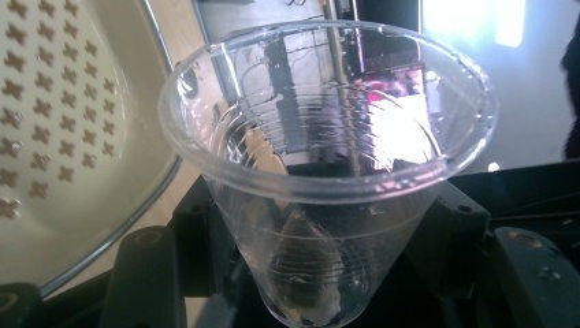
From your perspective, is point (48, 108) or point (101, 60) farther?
point (101, 60)

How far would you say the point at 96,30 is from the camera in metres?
0.149

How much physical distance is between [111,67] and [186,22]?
300 millimetres

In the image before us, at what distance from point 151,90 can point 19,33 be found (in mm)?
58

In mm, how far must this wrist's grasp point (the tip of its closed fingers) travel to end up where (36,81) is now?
119

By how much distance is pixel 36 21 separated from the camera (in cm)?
12.2

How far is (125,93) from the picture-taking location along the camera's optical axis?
0.161 metres

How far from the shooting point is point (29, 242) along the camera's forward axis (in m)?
0.111

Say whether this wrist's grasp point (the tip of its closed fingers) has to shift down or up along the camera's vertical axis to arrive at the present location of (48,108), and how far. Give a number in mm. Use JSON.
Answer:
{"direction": "up", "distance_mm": 30}

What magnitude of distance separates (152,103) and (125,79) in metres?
0.018

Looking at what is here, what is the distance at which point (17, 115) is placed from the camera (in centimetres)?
11.2

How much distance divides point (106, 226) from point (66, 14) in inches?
3.88

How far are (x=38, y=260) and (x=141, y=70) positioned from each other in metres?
0.102

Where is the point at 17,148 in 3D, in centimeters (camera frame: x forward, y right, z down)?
(11.1, -10.2, -0.6)

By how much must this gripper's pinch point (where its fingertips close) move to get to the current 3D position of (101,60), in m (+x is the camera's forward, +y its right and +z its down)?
(0.038, -0.105, -0.059)

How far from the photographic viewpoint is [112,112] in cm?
15.4

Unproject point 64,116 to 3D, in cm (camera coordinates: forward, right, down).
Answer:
(12.9, -9.8, -2.1)

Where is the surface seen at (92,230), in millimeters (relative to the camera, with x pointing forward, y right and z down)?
(124, -83, 28)

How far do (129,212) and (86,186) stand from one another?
26 millimetres

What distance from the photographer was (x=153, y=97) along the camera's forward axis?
0.543ft

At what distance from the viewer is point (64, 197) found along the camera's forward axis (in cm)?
12.6

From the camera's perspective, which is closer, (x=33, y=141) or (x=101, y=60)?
(x=33, y=141)

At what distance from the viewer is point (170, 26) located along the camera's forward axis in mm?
374

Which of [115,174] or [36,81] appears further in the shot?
[115,174]
